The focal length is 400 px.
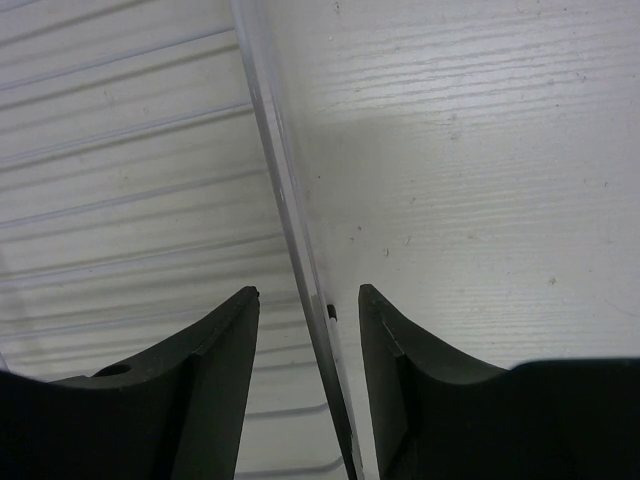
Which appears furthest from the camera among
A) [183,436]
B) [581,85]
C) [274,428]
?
[274,428]

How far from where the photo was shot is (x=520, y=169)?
186mm

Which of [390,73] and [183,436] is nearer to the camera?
[183,436]

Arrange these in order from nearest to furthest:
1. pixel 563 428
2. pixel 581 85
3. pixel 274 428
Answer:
pixel 563 428
pixel 581 85
pixel 274 428

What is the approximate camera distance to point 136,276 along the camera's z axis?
8.89 inches

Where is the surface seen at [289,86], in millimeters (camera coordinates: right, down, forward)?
(-15, -74, 187)

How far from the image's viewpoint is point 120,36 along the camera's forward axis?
0.19m

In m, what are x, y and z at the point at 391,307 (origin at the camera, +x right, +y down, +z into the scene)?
(0.020, 0.019, 0.116)

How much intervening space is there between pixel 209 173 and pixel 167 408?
156mm

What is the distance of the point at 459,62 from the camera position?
0.18m

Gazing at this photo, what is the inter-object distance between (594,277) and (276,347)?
0.17 metres

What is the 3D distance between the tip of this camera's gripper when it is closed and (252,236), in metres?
0.07

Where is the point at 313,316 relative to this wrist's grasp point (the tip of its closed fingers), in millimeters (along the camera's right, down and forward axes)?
(0, 22, 71)

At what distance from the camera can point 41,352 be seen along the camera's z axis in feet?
0.82

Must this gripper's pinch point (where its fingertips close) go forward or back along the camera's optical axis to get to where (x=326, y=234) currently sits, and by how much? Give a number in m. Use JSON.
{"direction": "forward", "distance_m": 0.056}

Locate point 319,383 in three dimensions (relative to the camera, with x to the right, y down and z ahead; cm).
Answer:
(-0.1, 8.3, 23.3)

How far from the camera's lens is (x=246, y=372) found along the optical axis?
12.6 cm

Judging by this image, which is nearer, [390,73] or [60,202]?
[390,73]

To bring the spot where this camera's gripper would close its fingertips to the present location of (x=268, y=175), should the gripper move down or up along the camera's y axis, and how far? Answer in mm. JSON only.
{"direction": "up", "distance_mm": 53}

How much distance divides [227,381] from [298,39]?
152mm

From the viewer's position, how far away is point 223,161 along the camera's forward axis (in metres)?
0.20

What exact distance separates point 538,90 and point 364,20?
84mm

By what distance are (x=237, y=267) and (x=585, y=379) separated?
197 mm

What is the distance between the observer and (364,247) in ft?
0.67

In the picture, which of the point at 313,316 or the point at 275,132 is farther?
the point at 313,316

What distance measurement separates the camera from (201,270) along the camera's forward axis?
220mm

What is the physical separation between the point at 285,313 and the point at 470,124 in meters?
0.14
